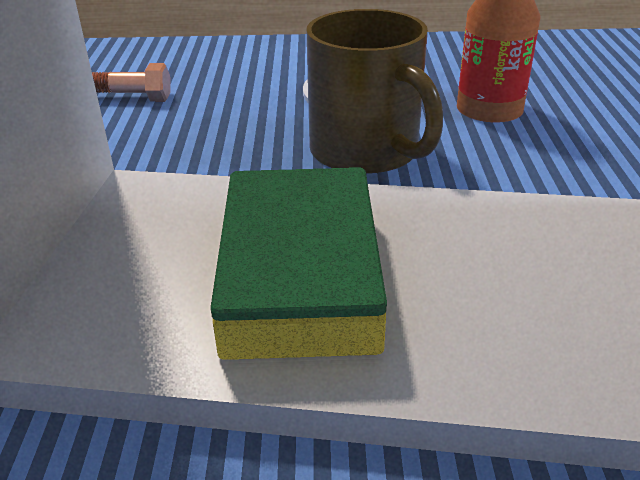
Of the bolt at pixel x=136, y=82 and the mug at pixel x=370, y=90, the one sitting further away is the bolt.
The camera depth at the point at x=578, y=216 is 35.2 cm.
The estimated distance from the bolt at pixel x=136, y=82 to the sponge at pixel x=298, y=267 is 29.2 cm.
The range from the camera to the sponge at pixel x=298, y=267 is 27.6 cm.
Taking depth into account, the point at x=313, y=395 and the mug at pixel x=370, y=90 are 19.9 cm apart.
From the lens, the point at x=288, y=89 is about 52.7 cm away.
The segment joining the point at x=622, y=410 and the point at x=617, y=234 has a length of 11.7 cm.
From the viewpoint of this photo, the point at x=622, y=410 is 25.0 cm away.
